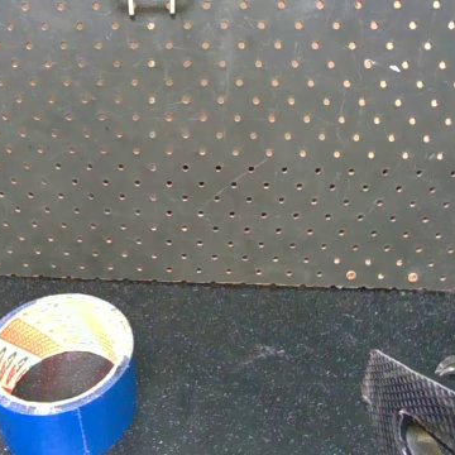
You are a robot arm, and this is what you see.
- With depth held fixed, what translation aligns the gripper with the tape roll at (x=62, y=373)?
- 7.7 centimetres to the left, 14.7 centimetres down
- How far in front of the end effector tip, along its axis, is the tape roll at (x=62, y=373)?
- approximately 12.9 centimetres
